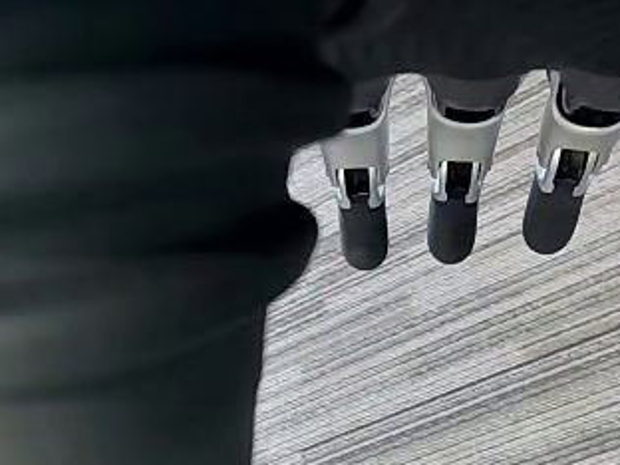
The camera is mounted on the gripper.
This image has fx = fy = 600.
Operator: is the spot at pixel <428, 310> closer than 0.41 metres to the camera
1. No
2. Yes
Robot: 1
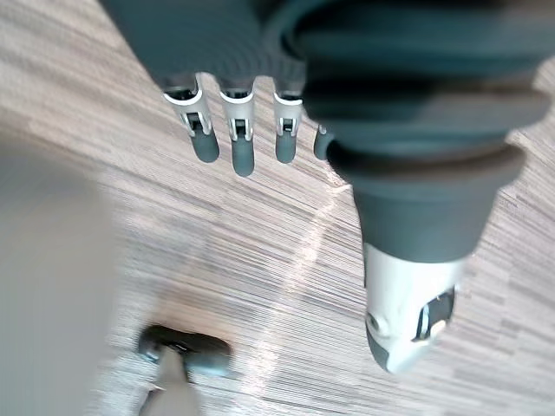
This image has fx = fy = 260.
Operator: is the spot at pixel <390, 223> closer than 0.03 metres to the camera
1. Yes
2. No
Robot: 2
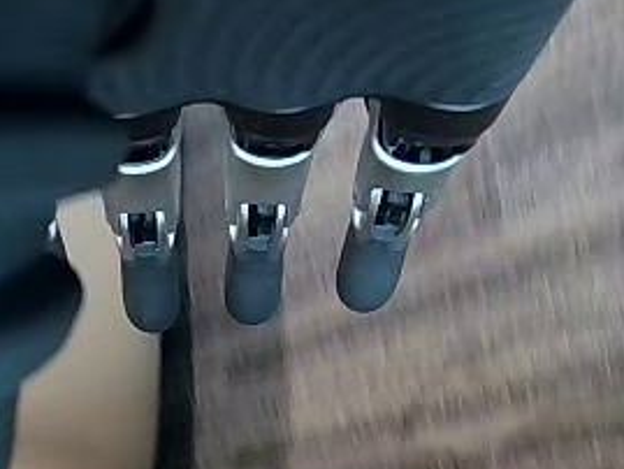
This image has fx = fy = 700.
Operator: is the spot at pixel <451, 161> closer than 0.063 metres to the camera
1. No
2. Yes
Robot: 1
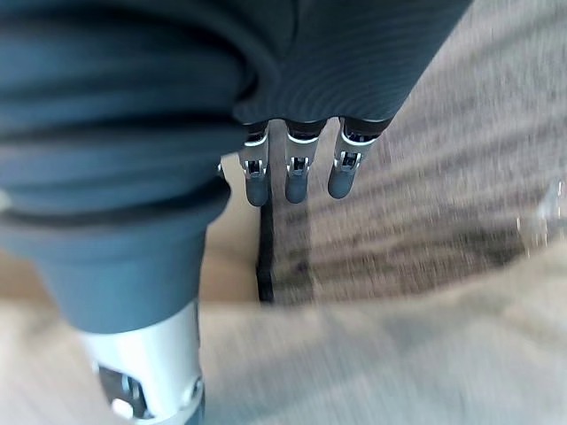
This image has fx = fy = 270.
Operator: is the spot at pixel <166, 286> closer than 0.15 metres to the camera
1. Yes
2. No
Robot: 1
